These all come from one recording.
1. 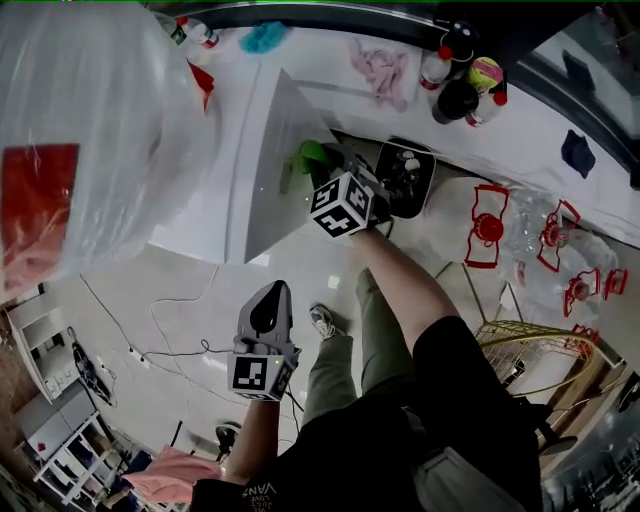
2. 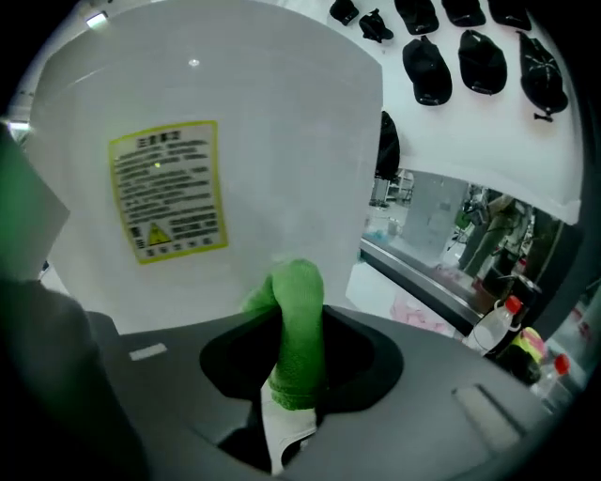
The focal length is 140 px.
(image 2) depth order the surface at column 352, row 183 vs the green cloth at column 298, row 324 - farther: the surface at column 352, row 183
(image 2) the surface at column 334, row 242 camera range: 13 cm
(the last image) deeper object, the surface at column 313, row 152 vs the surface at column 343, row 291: the surface at column 343, row 291
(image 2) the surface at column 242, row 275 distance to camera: 9 cm
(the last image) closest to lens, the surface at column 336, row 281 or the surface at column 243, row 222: the surface at column 243, row 222
